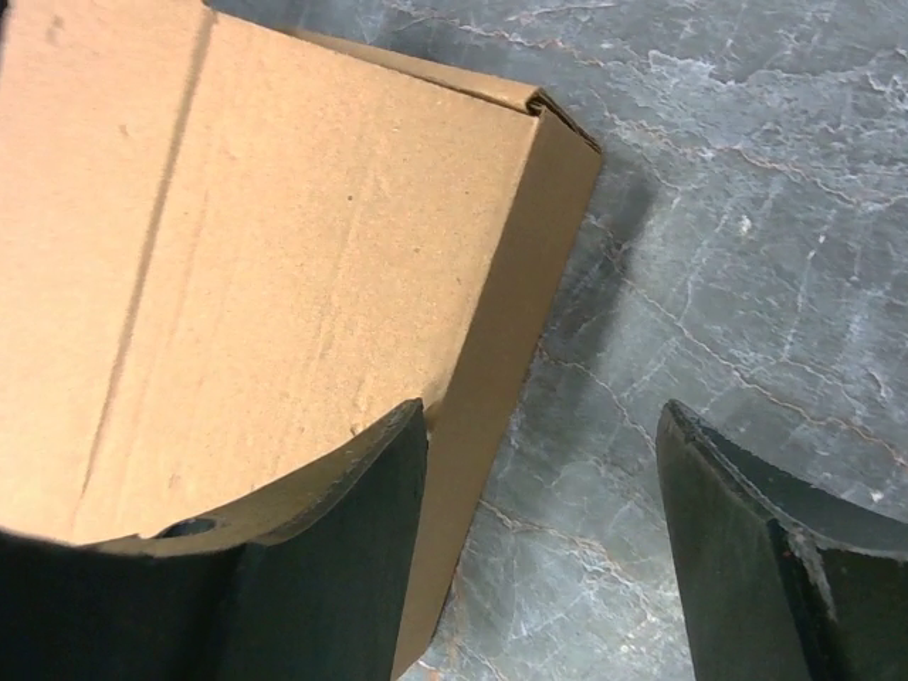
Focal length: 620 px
From where this photo was taken, how far away is the cardboard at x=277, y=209? Answer: Approximately 159 millimetres.
For the cardboard, what's the left/right correction for the gripper? Answer: 69 millimetres left.
